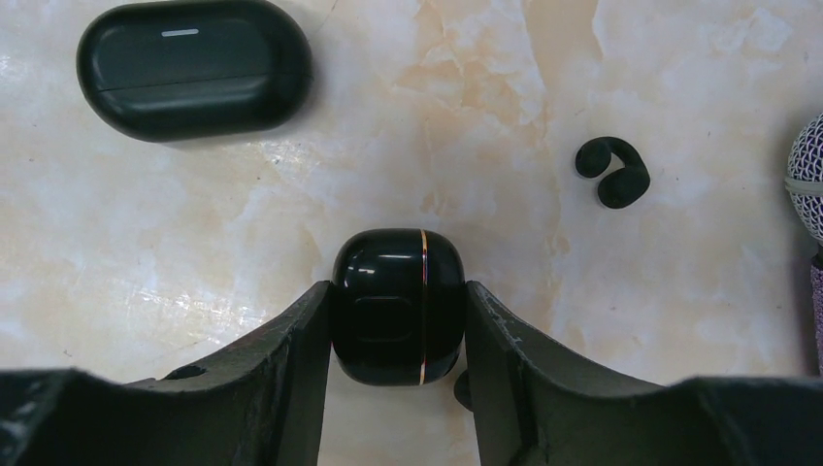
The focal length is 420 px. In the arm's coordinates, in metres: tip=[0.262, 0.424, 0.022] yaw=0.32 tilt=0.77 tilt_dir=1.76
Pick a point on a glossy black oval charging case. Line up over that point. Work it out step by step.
Glossy black oval charging case: at (195, 65)
Where the gripper would land: (400, 293)
Gap right in the image ~ -0.061 m
Gap up in the image ~ 0.072 m
Image right, in the arm's axes = (cos(yaw), sin(yaw)) = (cos(0.32), sin(0.32)) = (0.949, 0.315)
Image up, in the arm's axes = (-sin(yaw), cos(yaw)) = (-0.315, 0.949)
Move = gap right * image right + gap up * image up = -0.061 * (0.949, 0.315) + 0.072 * (-0.315, 0.949) = (-0.081, 0.049) m
Target = tip + move = (0.262, 0.424) + (-0.081, 0.049) = (0.181, 0.473) m
Distance to move = sqrt((-0.081)**2 + 0.049**2) = 0.095 m
Already lined up (within 0.02 m)? 0.095 >= 0.02, so no
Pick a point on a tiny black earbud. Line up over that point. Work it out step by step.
Tiny black earbud: at (621, 188)
Where the gripper would land: (400, 293)
Gap right in the image ~ 0.078 m
Gap up in the image ~ 0.037 m
Image right, in the arm's axes = (cos(yaw), sin(yaw)) = (cos(0.32), sin(0.32)) = (0.949, 0.315)
Image up, in the arm's axes = (-sin(yaw), cos(yaw)) = (-0.315, 0.949)
Move = gap right * image right + gap up * image up = 0.078 * (0.949, 0.315) + 0.037 * (-0.315, 0.949) = (0.062, 0.060) m
Target = tip + move = (0.262, 0.424) + (0.062, 0.060) = (0.324, 0.484) m
Distance to move = sqrt(0.062**2 + 0.060**2) = 0.086 m
Already lined up (within 0.02 m)? 0.086 >= 0.02, so no
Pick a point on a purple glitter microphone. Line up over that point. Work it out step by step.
Purple glitter microphone: at (804, 179)
Where the gripper would land: (400, 293)
Gap right in the image ~ 0.140 m
Gap up in the image ~ 0.041 m
Image right, in the arm's axes = (cos(yaw), sin(yaw)) = (cos(0.32), sin(0.32)) = (0.949, 0.315)
Image up, in the arm's axes = (-sin(yaw), cos(yaw)) = (-0.315, 0.949)
Move = gap right * image right + gap up * image up = 0.140 * (0.949, 0.315) + 0.041 * (-0.315, 0.949) = (0.120, 0.083) m
Target = tip + move = (0.262, 0.424) + (0.120, 0.083) = (0.382, 0.507) m
Distance to move = sqrt(0.120**2 + 0.083**2) = 0.146 m
Already lined up (within 0.02 m)? 0.146 >= 0.02, so no
